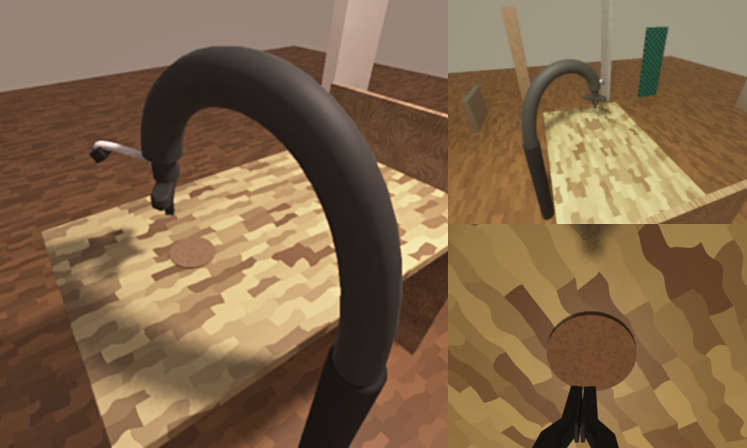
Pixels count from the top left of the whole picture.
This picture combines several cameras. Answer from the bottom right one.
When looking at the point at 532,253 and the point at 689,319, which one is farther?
the point at 689,319

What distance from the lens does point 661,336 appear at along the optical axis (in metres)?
0.26

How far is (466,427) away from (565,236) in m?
0.29

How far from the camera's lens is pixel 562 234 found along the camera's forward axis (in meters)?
0.21

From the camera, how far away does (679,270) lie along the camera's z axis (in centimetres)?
22.6

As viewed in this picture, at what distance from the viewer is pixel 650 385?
11.52 inches

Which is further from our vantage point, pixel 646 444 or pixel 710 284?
pixel 646 444

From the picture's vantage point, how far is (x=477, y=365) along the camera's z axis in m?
0.28

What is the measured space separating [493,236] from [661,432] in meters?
0.32

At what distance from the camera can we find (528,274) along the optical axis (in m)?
0.23

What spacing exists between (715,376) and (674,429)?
9.8cm

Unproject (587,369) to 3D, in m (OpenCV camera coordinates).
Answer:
(-0.012, 0.039, 0.278)

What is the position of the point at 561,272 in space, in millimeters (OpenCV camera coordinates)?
(-35, -63, 229)

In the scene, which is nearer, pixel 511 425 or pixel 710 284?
pixel 710 284

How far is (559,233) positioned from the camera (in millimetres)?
213

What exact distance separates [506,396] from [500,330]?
9.6 centimetres

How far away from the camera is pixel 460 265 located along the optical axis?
22.9 cm

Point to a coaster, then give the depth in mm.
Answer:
[591,352], 267 mm
